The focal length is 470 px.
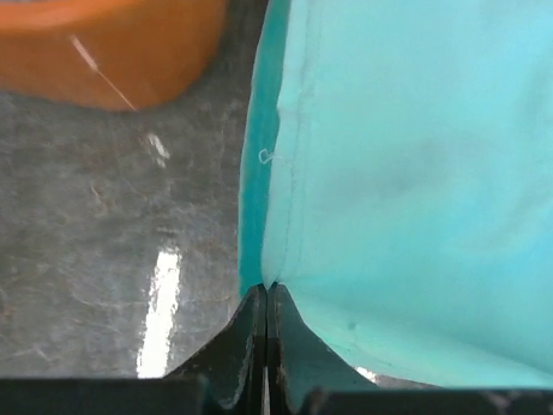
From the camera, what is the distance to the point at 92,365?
0.962 feet

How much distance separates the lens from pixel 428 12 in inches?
11.51

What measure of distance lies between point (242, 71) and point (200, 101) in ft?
0.112

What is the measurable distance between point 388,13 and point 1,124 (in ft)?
0.822

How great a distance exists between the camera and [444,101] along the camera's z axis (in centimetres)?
28.2

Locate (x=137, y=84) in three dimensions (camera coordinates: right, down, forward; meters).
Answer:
(-0.070, -0.061, 0.238)

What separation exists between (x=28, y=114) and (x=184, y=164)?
4.14 inches

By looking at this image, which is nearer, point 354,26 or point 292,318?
point 292,318

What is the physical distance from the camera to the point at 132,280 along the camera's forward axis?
0.982ft

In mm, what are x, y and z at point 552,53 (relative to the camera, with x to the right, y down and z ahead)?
(174, -97, 301)

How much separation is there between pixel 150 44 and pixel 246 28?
0.452ft

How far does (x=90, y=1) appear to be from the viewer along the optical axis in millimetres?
141

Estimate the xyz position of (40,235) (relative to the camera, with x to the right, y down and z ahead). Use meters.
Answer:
(-0.151, 0.018, 0.298)

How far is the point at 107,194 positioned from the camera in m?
0.303

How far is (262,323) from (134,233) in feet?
0.700

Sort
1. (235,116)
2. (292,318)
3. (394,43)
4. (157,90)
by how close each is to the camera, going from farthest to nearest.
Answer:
(235,116), (394,43), (157,90), (292,318)

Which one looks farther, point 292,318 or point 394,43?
point 394,43

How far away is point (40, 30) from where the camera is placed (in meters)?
0.142

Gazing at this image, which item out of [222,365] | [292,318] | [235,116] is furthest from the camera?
[235,116]

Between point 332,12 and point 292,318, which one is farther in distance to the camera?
point 332,12

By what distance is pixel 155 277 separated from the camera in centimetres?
30.1

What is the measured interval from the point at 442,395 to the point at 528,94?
0.309 meters

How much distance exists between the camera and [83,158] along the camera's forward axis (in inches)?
11.96
